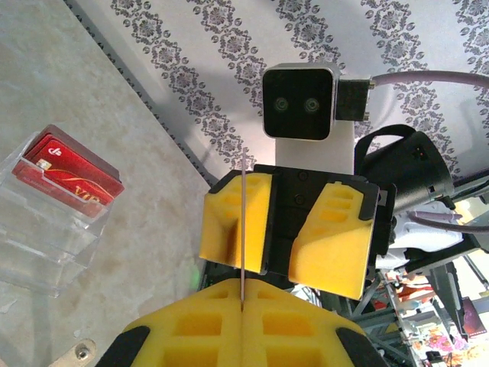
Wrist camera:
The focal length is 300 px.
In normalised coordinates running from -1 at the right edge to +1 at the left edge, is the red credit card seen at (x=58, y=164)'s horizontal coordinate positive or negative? positive
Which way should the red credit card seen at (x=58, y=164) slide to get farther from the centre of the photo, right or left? left
